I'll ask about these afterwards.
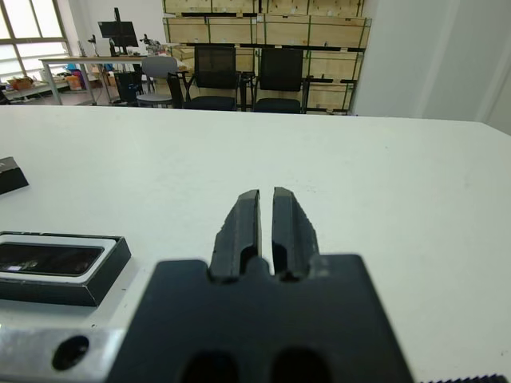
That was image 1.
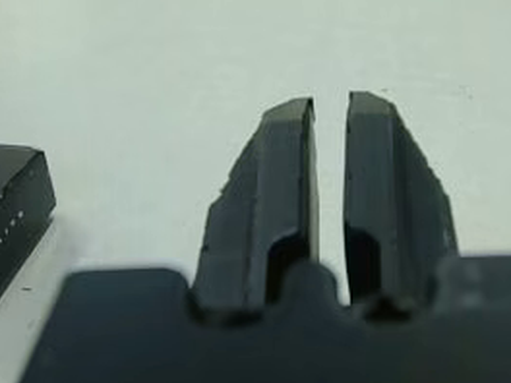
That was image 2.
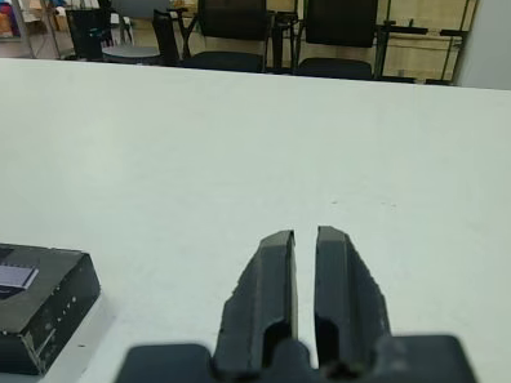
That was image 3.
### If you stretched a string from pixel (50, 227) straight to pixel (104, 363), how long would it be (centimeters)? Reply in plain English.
In the real scene, pixel (50, 227) and pixel (104, 363) are separated by 12.8 cm, point to point.

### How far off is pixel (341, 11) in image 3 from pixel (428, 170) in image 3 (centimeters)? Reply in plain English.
The real-world distance between pixel (428, 170) in image 3 and pixel (341, 11) in image 3 is approximately 219.8 cm.

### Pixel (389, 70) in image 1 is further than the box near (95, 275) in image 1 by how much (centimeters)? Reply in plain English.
The distance from the camera to pixel (389, 70) in image 1 exceeds that to the box near (95, 275) in image 1 by 182.7 cm.

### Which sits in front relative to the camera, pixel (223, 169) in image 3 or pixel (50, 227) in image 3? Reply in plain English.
From the camera's viewpoint, the closer of pixel (223, 169) in image 3 and pixel (50, 227) in image 3 is pixel (50, 227) in image 3.

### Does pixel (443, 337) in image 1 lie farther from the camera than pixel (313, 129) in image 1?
nope

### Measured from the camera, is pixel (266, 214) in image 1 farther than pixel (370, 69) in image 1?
nope

